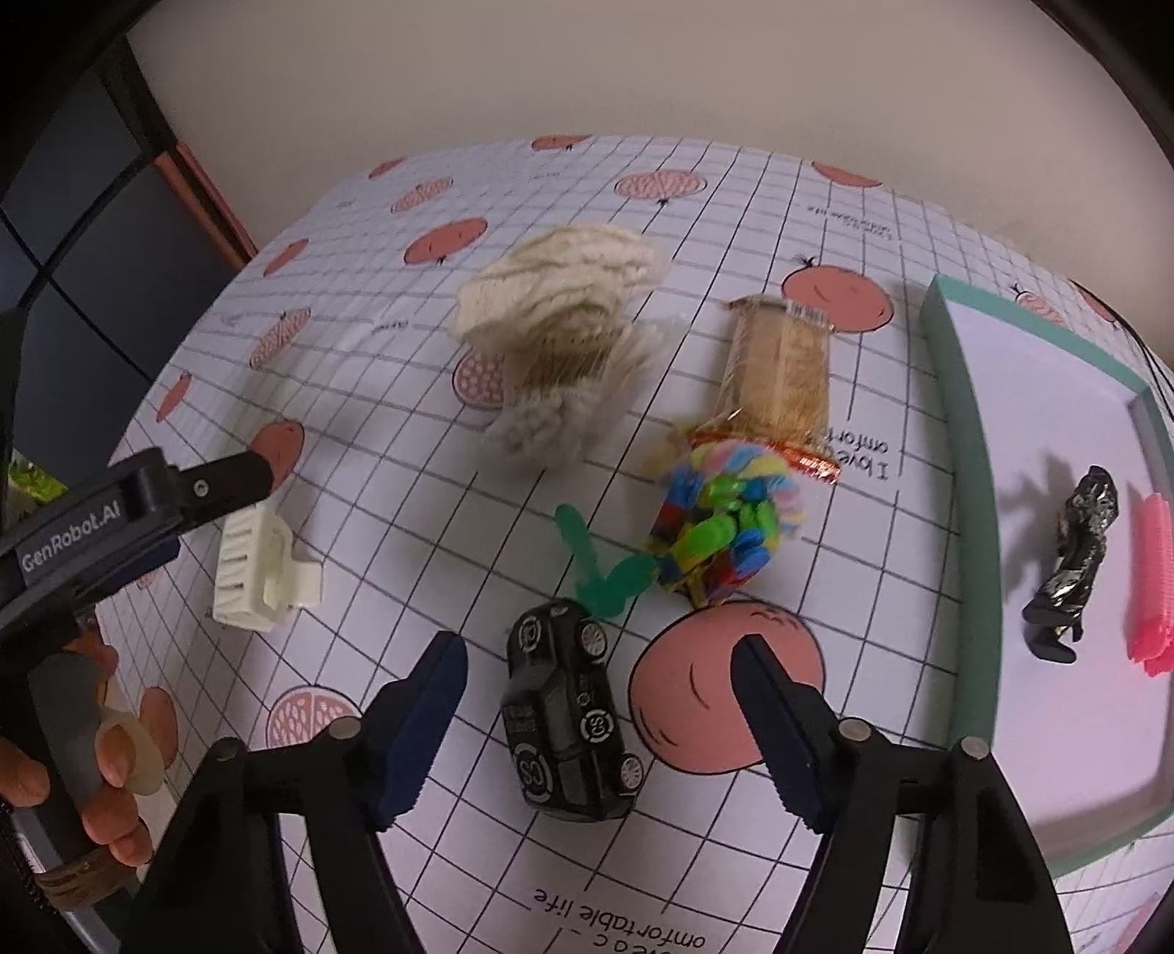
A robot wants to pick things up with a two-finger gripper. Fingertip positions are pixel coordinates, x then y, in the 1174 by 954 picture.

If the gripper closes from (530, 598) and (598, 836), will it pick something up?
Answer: Yes

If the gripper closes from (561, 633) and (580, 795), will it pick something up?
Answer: No

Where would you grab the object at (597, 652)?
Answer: [[492, 730], [653, 693]]

